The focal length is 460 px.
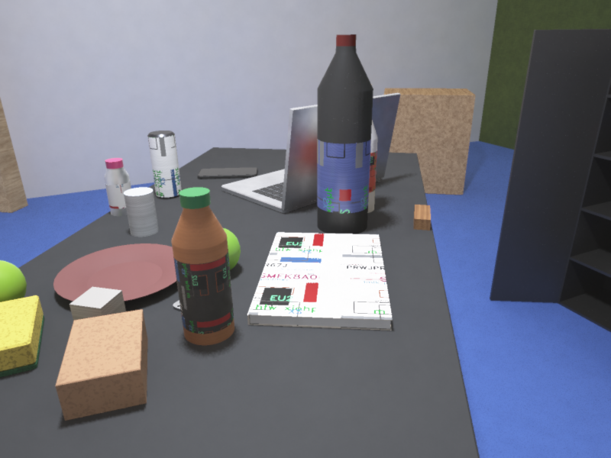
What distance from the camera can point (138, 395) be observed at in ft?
1.358

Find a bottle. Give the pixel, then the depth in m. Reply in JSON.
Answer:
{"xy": [344, 142], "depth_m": 0.710}

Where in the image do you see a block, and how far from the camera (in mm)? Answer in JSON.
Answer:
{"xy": [421, 217], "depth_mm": 788}

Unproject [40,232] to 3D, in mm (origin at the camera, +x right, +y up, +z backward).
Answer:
(-1437, -19, -2492)

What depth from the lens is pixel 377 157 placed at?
1007 mm

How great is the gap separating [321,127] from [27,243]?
2206 millimetres

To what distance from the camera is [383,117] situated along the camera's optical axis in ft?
3.145

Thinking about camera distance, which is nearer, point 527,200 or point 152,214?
point 152,214

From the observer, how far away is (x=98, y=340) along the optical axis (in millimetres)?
444

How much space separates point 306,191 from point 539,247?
119.1cm

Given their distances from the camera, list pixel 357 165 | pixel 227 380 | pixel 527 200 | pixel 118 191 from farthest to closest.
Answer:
pixel 527 200, pixel 118 191, pixel 357 165, pixel 227 380

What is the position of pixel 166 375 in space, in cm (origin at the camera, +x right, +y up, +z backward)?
(-13.8, -14.6, -45.4)

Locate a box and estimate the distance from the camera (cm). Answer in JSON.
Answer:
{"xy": [104, 365], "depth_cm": 41.0}

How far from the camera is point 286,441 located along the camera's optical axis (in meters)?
0.379

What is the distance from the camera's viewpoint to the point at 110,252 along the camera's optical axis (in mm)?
688

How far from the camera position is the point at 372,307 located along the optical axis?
54.0cm

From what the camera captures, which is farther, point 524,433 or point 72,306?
point 524,433

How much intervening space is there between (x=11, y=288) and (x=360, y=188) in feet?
1.644

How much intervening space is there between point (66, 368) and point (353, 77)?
52.8cm

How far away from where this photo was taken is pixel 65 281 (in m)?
0.608
